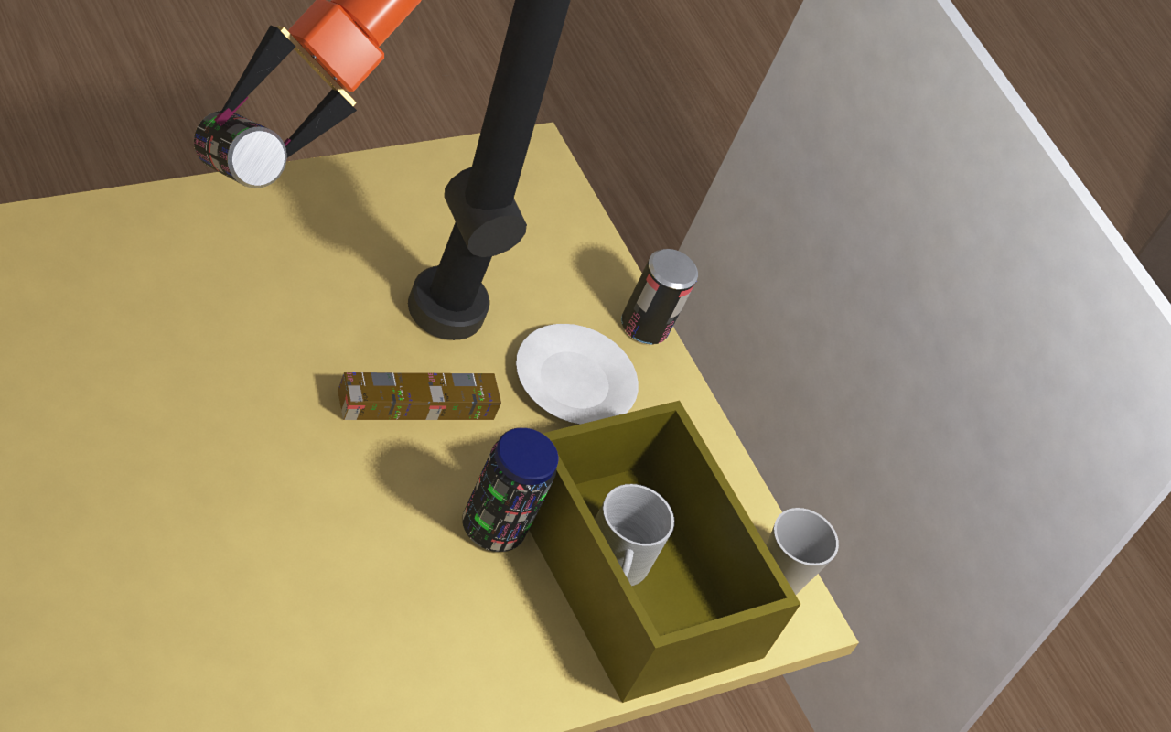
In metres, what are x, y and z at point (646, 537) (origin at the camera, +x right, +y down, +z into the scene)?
(0.073, 0.205, 2.734)

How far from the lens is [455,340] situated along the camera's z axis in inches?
112.74

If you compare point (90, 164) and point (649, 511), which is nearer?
point (649, 511)

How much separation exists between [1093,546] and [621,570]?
692 millimetres

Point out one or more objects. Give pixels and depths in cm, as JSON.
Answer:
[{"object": "jar", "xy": [510, 489], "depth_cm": 258.3}, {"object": "cup", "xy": [801, 545], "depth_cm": 276.9}]

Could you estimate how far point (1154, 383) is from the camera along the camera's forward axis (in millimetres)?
2757

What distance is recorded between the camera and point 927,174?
305.4cm

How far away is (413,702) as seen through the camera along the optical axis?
2520mm

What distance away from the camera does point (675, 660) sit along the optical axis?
257.1cm

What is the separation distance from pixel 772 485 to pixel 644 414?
2.724ft

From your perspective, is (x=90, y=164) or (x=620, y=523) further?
(x=90, y=164)

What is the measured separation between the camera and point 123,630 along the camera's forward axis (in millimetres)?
2467

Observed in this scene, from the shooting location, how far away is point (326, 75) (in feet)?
8.17

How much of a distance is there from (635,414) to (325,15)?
609 mm

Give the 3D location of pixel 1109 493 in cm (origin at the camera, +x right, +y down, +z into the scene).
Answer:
(65.5, 16.0, 286.0)

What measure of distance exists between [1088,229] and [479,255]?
2.452 feet

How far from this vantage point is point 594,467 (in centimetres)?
276.0

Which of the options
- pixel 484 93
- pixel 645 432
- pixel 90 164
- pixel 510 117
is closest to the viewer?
pixel 510 117
